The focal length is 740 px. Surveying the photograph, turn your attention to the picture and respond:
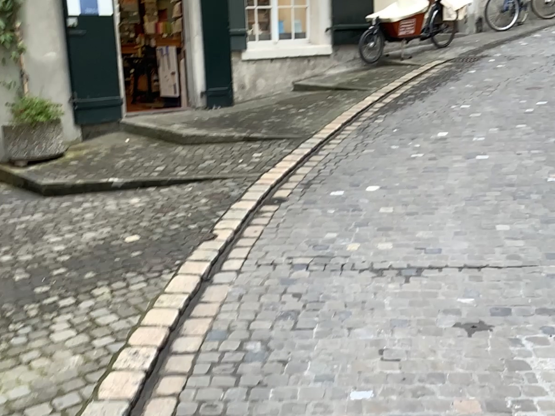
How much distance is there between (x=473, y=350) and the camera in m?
3.13

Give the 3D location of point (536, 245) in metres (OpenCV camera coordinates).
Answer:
(1.47, 0.22, 4.24)

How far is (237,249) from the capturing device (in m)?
4.59

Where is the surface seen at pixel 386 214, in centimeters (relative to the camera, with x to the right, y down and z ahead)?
(73, 5, 501)

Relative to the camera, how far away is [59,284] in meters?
4.11

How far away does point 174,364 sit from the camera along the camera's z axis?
318cm

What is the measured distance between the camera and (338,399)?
2839 millimetres

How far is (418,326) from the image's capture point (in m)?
3.40

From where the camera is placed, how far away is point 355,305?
3672 mm

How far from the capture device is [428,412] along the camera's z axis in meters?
2.70

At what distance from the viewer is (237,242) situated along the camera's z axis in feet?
15.5

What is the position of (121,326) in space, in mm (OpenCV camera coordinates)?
(-739, 563, 3508)
